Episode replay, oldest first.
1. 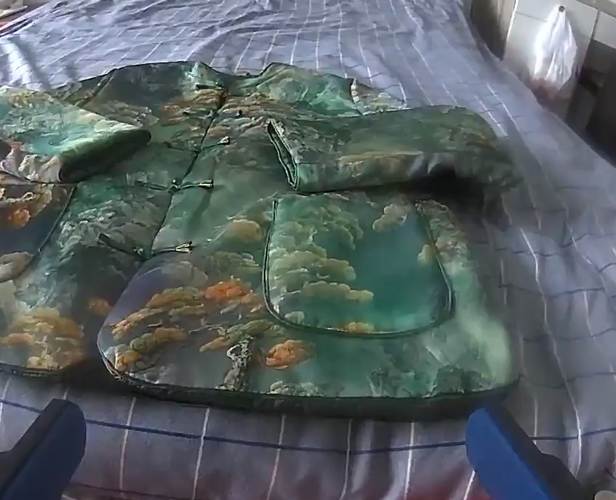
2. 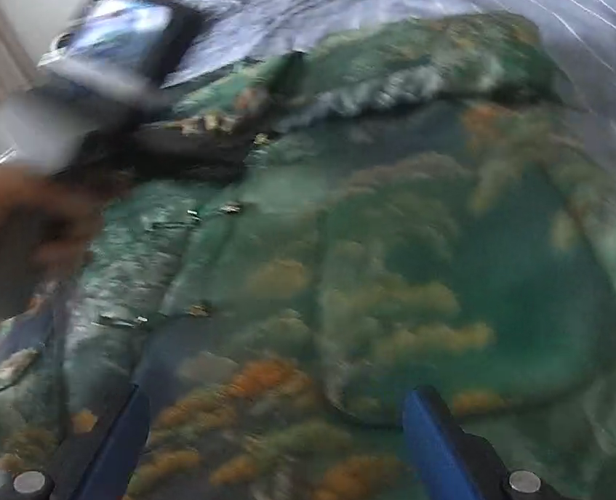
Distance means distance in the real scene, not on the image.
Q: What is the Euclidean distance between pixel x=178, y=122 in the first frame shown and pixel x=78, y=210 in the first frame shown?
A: 8.7 in.
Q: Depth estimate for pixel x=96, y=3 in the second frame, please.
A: 8.1 in.
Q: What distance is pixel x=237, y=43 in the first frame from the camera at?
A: 35.5 in.
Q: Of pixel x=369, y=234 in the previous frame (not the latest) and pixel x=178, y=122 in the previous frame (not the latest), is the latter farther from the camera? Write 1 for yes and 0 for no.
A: 1
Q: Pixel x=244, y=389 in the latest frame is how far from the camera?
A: 7.6 in.
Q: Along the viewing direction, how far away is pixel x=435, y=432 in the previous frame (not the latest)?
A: 9.9 in.
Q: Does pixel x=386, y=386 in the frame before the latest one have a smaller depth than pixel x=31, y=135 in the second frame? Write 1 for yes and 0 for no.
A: 0
